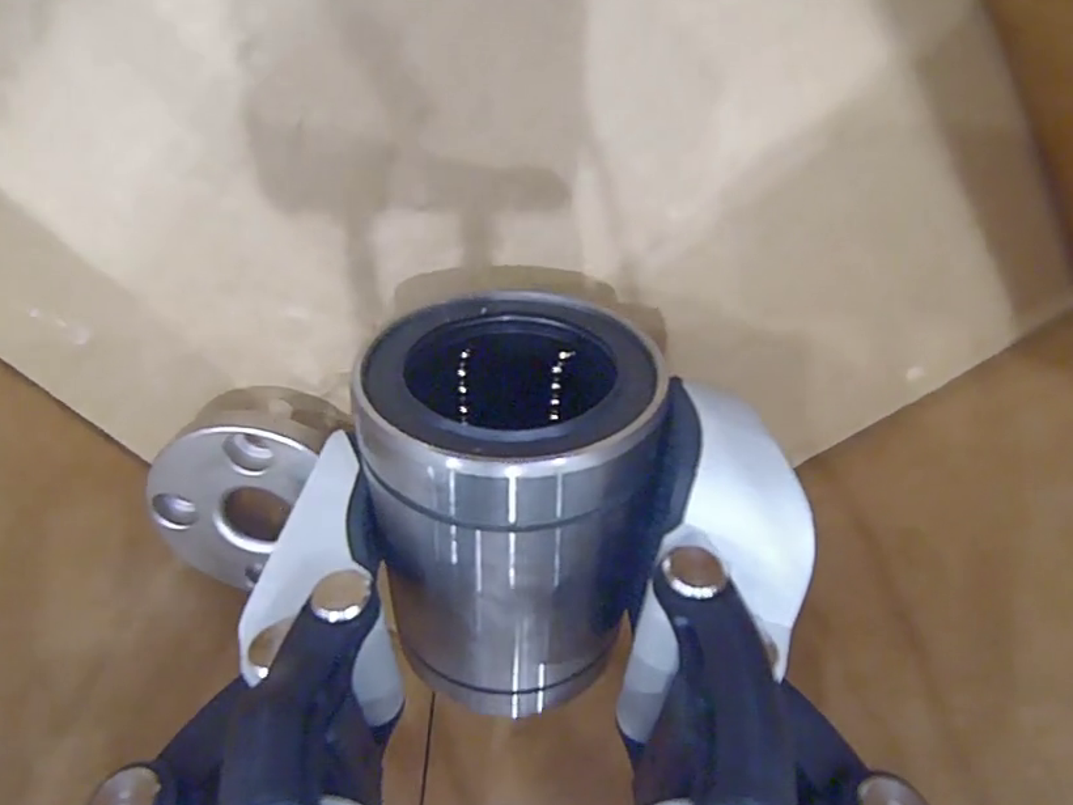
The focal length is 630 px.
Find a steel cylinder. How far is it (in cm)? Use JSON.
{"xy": [507, 504], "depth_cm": 9.0}
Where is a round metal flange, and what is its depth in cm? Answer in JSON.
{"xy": [220, 504], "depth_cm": 15.5}
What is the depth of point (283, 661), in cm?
7.8
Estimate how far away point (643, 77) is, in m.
0.12
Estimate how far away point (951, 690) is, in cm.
11.4
